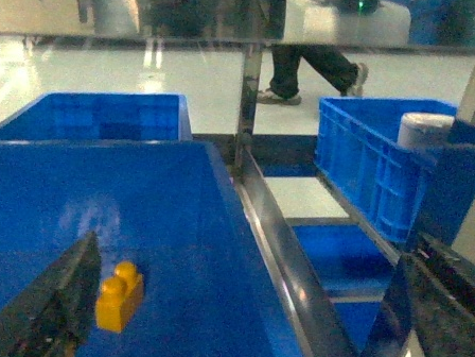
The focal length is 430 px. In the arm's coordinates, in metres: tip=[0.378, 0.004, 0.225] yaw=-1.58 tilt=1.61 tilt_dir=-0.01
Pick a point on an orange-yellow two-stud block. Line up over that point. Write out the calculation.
Orange-yellow two-stud block: at (120, 295)
Spot straight below the gripper: below the picture
Offset right in the picture ≈ -0.099 m
Offset up in the picture ≈ 0.275 m
Picture right, in the arm's axes = (cos(yaw), sin(yaw)) = (cos(-1.58), sin(-1.58)) = (-0.009, -1.000)
Picture up, in the arm's axes = (-sin(yaw), cos(yaw)) = (1.000, -0.009)
Move = offset right × picture right + offset up × picture up = -0.099 × (-0.009, -1.000) + 0.275 × (1.000, -0.009) = (0.276, 0.097) m
New position = tip + move = (0.378, 0.004) + (0.276, 0.097) = (0.654, 0.101) m
Length of the move = √(0.276² + 0.097²) = 0.293 m
Lined up already (within 0.02 m)? 0.293 ≥ 0.02, so no
